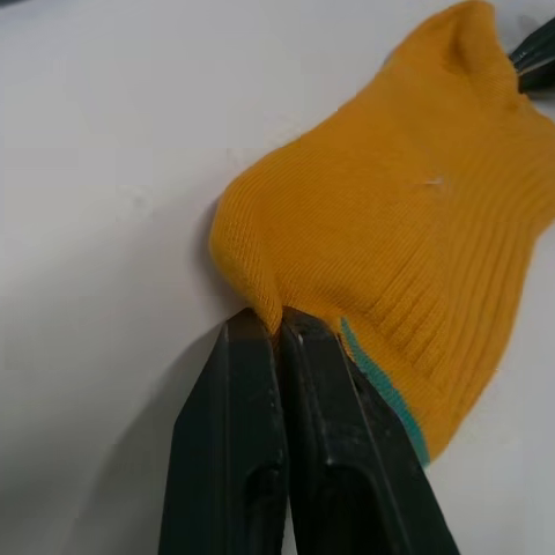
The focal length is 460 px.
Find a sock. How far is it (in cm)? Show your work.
Position in the image: (392, 224)
Edges: (334, 113), (511, 326)
Span in the image = √((511 − 334)² + (326 − 113)²) = 277 px
True span ≈ 7.7 cm
Distance = focal length × true span ÷ span in the image = 460 × 7.7 ÷ 277 = 12.8 cm
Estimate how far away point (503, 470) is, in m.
0.10
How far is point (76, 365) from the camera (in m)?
0.09
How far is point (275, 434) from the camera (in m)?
0.06
